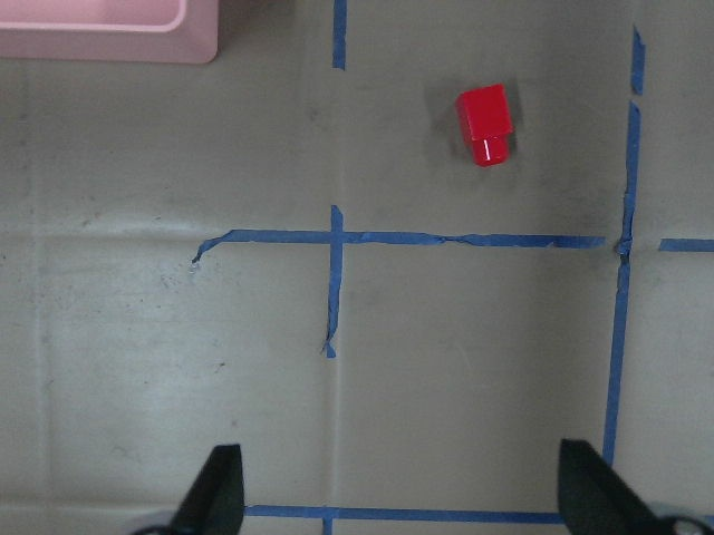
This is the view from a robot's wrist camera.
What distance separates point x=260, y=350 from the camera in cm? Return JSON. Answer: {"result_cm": 44.0}
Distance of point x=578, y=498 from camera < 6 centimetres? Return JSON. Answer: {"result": false}
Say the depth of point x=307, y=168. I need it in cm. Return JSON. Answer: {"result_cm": 42.3}
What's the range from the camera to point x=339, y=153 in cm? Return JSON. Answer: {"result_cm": 42.2}
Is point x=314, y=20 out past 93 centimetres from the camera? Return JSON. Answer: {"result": false}
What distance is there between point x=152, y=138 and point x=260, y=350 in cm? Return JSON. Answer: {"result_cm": 19.6}
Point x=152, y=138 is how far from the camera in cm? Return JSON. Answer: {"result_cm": 42.2}
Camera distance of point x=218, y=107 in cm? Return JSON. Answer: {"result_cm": 41.8}
